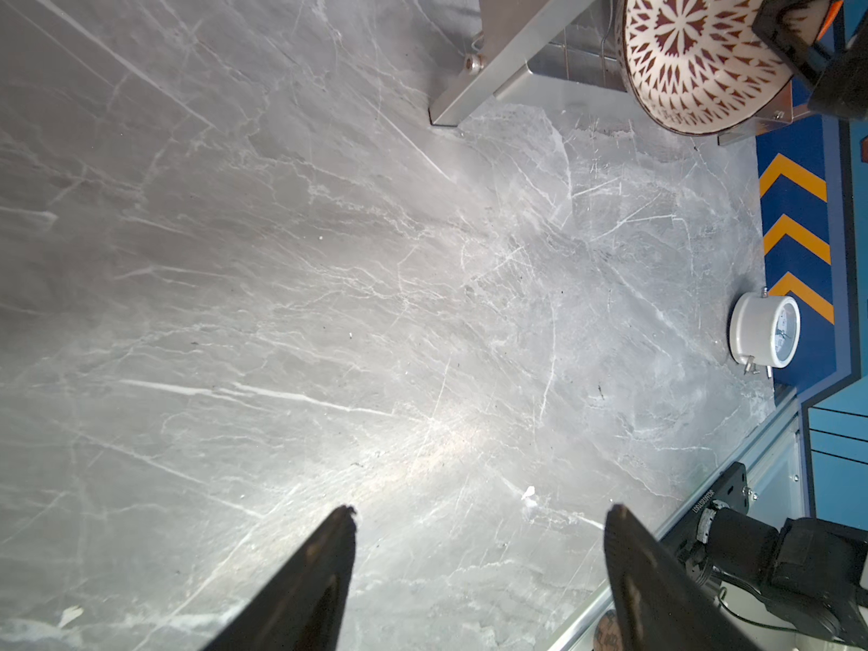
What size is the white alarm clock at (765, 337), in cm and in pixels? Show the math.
Physical size ≈ 7.9 cm
Opposite edges: (765, 295), (765, 365)
Size in the image = 365 - 295 = 70 px
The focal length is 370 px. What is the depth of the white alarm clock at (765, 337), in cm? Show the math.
Depth = focal length × physical size / size in the image = 370 × 7.9 / 70 = 41.8 cm
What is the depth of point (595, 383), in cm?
32.4
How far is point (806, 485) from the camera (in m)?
0.62
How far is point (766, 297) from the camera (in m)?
0.44
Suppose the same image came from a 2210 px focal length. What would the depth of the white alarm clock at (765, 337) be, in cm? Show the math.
Depth = focal length × physical size / size in the image = 2210 × 7.9 / 70 = 249.4 cm
